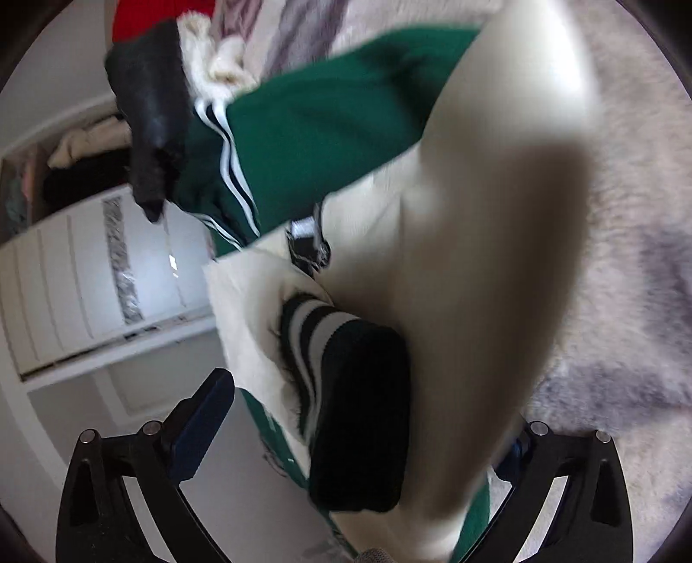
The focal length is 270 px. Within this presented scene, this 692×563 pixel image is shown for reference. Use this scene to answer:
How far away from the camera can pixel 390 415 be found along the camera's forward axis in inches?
3.29

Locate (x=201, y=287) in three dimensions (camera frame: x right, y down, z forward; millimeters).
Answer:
(-911, -46, 1538)

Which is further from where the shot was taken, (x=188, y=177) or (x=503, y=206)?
(x=188, y=177)

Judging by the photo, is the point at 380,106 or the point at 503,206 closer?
the point at 503,206

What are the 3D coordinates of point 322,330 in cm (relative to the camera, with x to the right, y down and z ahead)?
(-0.8, 1.3, 9.9)

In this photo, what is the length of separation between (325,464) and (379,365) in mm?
42

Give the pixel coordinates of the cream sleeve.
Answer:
(498, 260)

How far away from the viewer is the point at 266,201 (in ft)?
0.555

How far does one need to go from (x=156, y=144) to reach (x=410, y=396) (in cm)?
31.0

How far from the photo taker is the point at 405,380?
8.5 cm

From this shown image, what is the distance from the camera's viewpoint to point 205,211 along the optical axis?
306mm

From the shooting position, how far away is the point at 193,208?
31.8 centimetres

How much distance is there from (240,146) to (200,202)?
0.602 feet

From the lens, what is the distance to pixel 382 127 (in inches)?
3.79

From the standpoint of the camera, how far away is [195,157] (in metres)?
0.231

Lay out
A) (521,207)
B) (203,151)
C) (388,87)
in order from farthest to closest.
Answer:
(203,151) → (388,87) → (521,207)

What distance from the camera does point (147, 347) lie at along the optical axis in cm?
137.0

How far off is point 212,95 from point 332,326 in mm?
264
